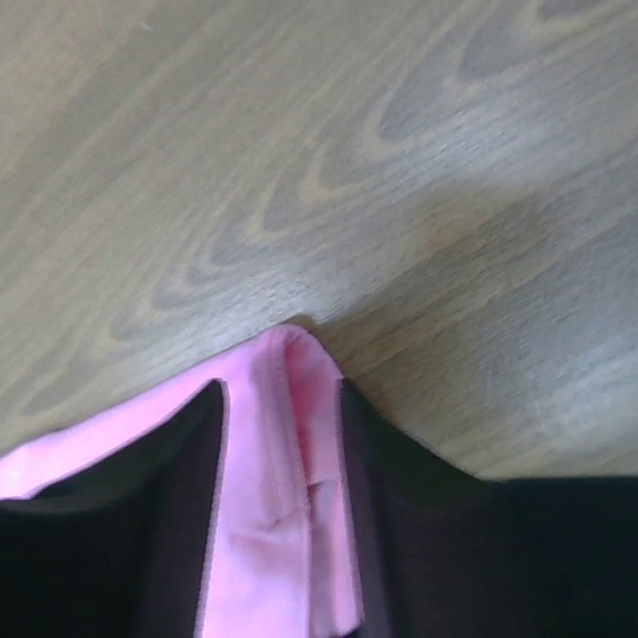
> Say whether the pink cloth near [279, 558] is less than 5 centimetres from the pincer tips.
no
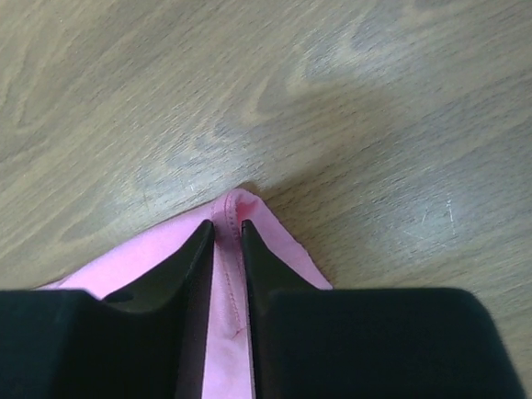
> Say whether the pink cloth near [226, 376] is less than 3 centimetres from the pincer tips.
no
